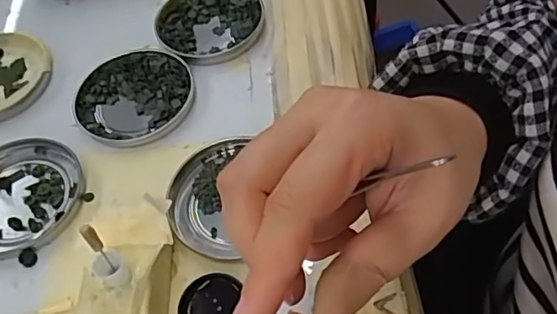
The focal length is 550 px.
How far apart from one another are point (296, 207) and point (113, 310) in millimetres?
131

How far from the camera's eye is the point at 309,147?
0.186 m

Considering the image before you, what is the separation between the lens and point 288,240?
0.172 m

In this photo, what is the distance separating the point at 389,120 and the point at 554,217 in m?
0.104

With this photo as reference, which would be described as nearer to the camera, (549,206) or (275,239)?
(275,239)

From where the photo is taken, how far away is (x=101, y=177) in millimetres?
347

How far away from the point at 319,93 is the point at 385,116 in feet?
0.092

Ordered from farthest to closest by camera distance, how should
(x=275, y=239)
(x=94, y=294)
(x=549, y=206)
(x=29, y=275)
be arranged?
(x=29, y=275) → (x=94, y=294) → (x=549, y=206) → (x=275, y=239)

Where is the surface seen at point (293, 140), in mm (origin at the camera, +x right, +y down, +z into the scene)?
(5, -6, 192)

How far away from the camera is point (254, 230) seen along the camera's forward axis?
18.4 cm

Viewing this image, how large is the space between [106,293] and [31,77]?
21.0cm

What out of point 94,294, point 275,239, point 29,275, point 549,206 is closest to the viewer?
point 275,239

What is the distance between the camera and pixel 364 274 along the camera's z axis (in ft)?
0.598

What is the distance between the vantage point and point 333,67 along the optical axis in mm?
378

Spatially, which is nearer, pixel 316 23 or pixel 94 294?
pixel 94 294

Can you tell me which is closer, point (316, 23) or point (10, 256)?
point (10, 256)

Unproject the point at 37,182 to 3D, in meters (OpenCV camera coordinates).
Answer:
(-0.149, 0.016, 0.347)

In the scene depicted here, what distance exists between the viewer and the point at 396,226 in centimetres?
19.4

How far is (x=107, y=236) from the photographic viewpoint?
28.2 cm

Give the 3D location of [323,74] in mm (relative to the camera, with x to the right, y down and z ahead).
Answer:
(31, -56, 375)

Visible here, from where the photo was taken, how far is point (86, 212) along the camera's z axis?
0.334 m

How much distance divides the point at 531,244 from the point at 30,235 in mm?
279

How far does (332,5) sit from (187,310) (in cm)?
24.1
